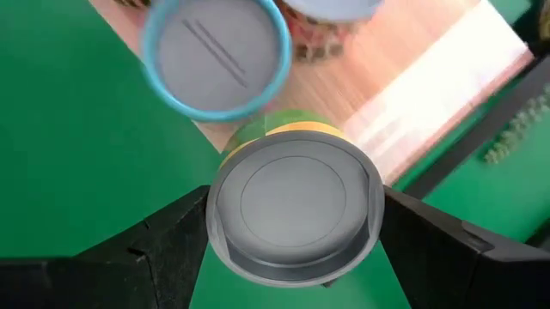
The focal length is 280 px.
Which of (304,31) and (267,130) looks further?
(304,31)

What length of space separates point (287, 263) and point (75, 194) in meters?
0.319

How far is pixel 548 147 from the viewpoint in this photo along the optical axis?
31.5 centimetres

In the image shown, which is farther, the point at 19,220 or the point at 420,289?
the point at 19,220

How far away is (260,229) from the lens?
0.101 meters

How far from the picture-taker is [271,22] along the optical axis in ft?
0.419

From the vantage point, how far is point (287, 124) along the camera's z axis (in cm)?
9.8

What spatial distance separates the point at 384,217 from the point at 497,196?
31.0 centimetres

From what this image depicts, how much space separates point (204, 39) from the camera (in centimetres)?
12.6

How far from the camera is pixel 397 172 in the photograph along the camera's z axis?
18.0 cm

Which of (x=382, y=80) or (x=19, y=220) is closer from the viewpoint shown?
(x=382, y=80)

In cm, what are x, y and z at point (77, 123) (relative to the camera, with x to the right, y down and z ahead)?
(-22.8, -3.5, 32.1)

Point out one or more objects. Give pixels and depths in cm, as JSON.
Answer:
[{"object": "can", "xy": [294, 206], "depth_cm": 9.9}]

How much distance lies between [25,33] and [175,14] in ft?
1.059

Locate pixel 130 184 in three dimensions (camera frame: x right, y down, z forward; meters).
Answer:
(-0.167, 0.037, 0.322)

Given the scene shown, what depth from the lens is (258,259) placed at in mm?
104

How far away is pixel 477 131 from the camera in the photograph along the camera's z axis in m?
0.149

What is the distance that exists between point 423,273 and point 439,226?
15mm
